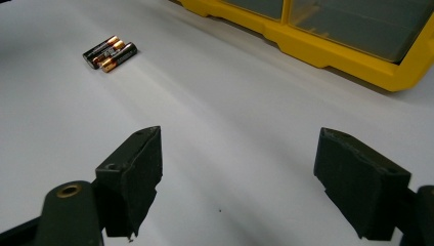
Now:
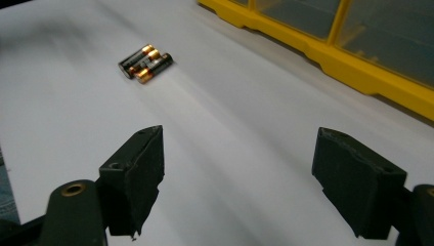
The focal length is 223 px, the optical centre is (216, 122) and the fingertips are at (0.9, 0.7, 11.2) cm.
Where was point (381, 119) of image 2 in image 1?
[331, 88]
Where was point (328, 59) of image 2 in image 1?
[284, 38]
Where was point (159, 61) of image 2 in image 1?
[123, 50]
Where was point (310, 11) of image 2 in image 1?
out of view
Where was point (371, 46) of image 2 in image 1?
[322, 23]
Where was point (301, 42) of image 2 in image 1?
[259, 24]
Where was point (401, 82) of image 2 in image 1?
[349, 53]
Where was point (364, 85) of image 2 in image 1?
[317, 59]
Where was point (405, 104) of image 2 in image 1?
[353, 72]
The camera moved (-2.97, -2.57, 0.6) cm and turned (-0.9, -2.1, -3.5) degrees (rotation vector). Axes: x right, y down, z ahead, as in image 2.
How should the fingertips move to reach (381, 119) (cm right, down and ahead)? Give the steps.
Match in image 1: (331, 88)
Lens distortion: small
Corrected for the turn = (331, 88) rotated by (0.9, 2.1, 3.5) degrees = (344, 91)
Disparity in x = 344 - 381 = -37 px
Pixels from centre = 344 - 216 = 128 px
Depth = (focal length * move right - pixels from centre * move ahead) / disparity = (223 * (-2.97) - 128 * 0.6) / (-37) = (-662.31 - 76.8) / (-37) = -739.11 / (-37) = 20.0 cm
Right of the camera = (x - centre x) * depth / focal length = (381 - 216) * 20.0 / 223 = 14.8 cm
Down from the camera = (y - centre y) * depth / focal length = (119 - 122) * 20.0 / 223 = -0.3 cm
Offset = (right, down, depth) - fingertips = (14.8, -0.3, 20.0) - (0.9, 0.7, 11.2) = (13.9, -1.0, 8.8) cm
Between the fingers? no
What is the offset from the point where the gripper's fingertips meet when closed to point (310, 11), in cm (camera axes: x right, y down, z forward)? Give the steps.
Match in image 1: out of view, so can't triangulate
Depth ~ 23.8 cm
Right of the camera = (x - centre x) * depth / focal length = (310 - 216) * 23.8 / 223 = 10.0 cm
Down from the camera = (y - centre y) * depth / focal length = (11 - 122) * 23.8 / 223 = -11.8 cm
Offset = (right, down, depth) - fingertips = (10.0, -11.8, 23.8) - (0.9, 0.7, 11.2) = (9.1, -12.5, 12.6) cm
Between the fingers? no
